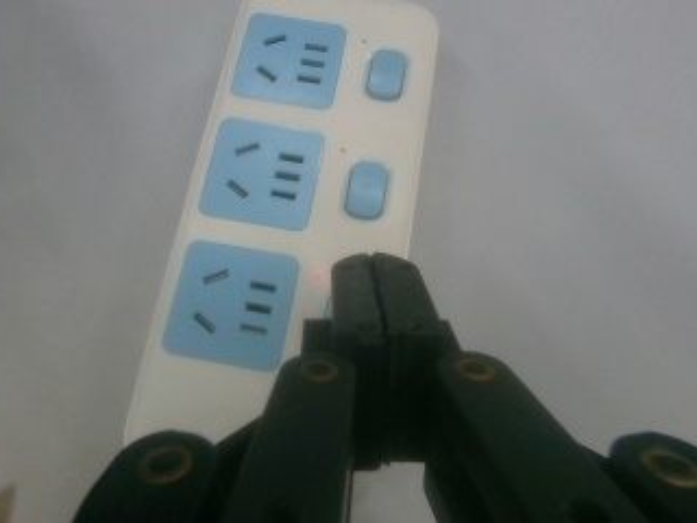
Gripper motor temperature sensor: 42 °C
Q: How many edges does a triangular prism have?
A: Nine edges
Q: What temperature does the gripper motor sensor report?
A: 42 °C
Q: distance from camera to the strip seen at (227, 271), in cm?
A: 14
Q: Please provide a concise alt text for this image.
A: A dark robotic gripper is positioned over a white power strip with blue sockets and switches on a pale surface.
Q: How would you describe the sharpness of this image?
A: Slightly soft and hazy
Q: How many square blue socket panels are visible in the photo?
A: There are three square blue socket panels visible.
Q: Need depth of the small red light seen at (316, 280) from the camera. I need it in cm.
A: 14
